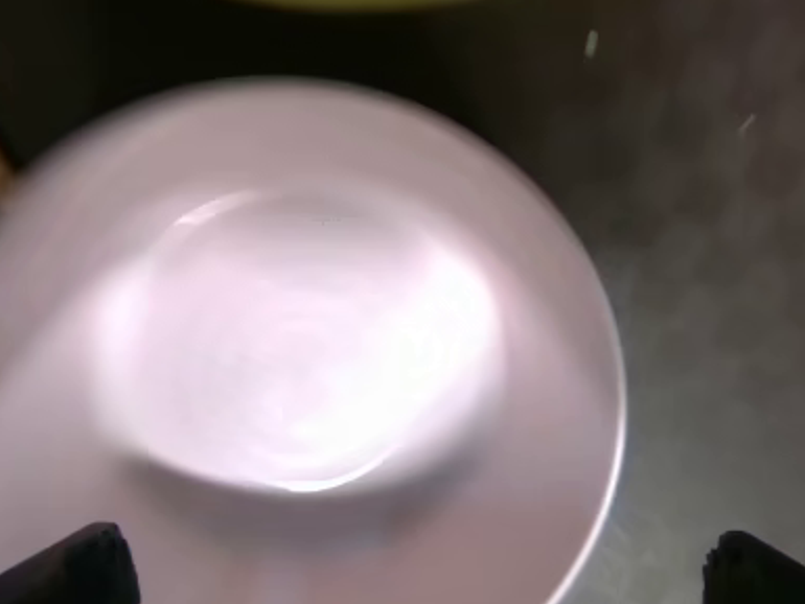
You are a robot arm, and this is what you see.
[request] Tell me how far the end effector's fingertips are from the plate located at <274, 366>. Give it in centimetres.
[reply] Distance from the claw tips to the plate located at <274, 366> is estimated at 7.3 cm.
